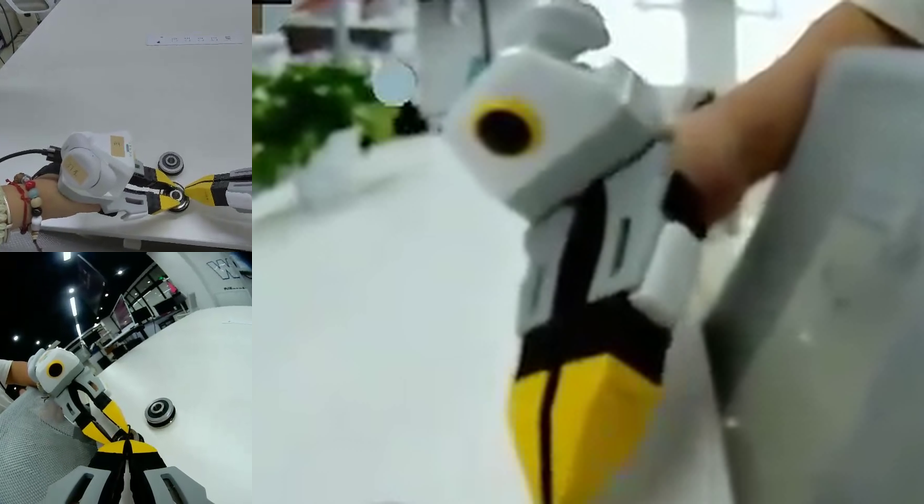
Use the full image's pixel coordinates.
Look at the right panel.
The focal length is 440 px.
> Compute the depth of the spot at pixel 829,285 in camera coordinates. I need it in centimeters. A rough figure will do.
19 centimeters
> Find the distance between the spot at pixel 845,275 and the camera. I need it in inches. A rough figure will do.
7 inches
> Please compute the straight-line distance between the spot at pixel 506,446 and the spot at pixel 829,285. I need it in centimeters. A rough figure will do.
17 centimeters
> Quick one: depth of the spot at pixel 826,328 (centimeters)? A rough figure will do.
19 centimeters
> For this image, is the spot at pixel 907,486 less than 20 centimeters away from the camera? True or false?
true
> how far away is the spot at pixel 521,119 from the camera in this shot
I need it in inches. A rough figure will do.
6 inches
